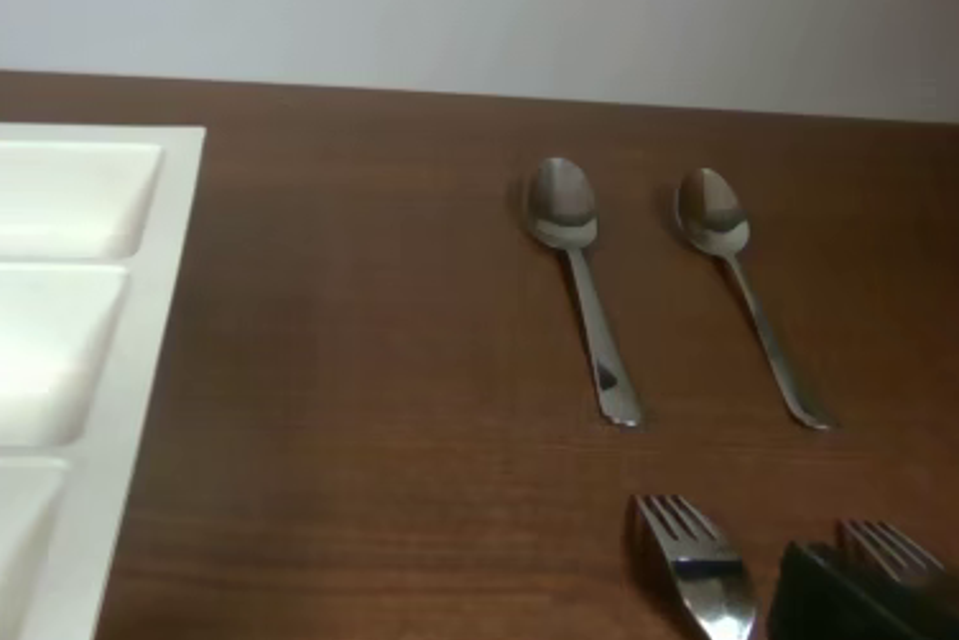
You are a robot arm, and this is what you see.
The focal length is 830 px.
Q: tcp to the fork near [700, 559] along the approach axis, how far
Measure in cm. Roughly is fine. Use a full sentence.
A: The remaining forward travel before the fingers are even with the fork near [700, 559] is 14 cm.
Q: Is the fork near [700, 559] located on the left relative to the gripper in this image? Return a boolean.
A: false
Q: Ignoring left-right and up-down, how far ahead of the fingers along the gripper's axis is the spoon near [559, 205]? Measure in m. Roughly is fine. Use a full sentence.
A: Ignoring sideways offset, the spoon near [559, 205] is ahead of the fingertips along the tool axis by 0.36 m.
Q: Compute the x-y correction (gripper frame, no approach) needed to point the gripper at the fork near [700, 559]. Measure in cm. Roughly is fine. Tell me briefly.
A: It's 11 cm to the right and 13 cm down.
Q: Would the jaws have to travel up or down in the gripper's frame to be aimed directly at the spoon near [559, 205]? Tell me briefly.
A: Shift down.
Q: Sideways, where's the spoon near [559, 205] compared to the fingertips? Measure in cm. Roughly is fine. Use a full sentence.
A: The horizontal offset in the image from the tool tip to the spoon near [559, 205] is 10 cm to the right.
